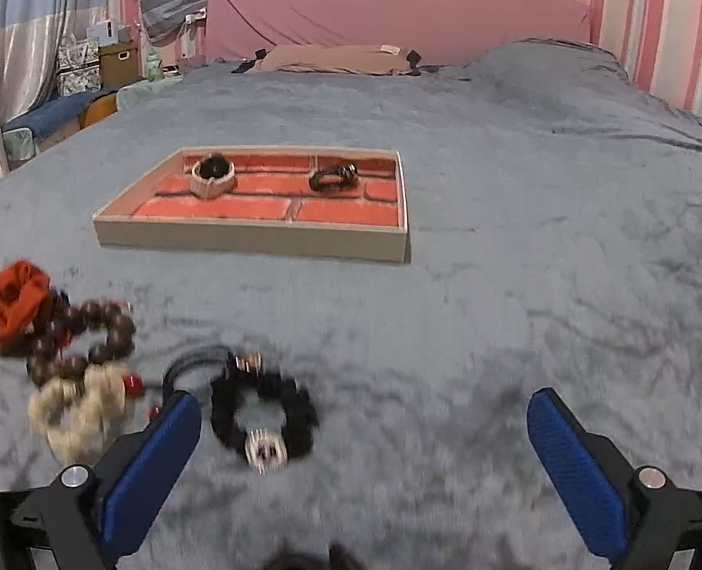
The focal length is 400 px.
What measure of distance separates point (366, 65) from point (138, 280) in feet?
5.16

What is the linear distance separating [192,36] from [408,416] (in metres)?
2.35

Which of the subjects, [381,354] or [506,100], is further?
[506,100]

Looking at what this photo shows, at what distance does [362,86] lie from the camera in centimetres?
117.3

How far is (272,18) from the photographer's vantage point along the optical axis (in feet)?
5.45

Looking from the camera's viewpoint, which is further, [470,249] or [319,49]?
[319,49]

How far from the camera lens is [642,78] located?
1182 millimetres

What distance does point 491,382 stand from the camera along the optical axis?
256 millimetres

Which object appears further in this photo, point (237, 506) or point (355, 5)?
point (355, 5)

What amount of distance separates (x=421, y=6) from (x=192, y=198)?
174.7 cm

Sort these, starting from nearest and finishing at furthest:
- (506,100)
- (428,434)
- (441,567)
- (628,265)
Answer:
(441,567) < (428,434) < (628,265) < (506,100)

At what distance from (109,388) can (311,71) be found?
157.8cm

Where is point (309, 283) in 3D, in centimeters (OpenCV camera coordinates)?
(-3.5, -0.1, 33.8)

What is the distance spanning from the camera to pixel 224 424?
21.3 centimetres

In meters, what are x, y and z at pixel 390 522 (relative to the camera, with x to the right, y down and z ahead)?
(0.020, 0.124, 0.181)

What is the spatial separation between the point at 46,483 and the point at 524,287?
401mm

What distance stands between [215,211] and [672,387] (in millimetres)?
501

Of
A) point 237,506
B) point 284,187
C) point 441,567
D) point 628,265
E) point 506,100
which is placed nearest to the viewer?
point 441,567

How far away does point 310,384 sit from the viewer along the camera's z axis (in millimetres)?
253

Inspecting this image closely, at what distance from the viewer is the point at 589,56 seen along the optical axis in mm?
1312

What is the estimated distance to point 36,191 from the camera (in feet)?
1.69

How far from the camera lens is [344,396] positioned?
9.76 inches

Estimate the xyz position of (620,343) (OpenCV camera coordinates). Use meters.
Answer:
(0.227, 0.051, 0.280)
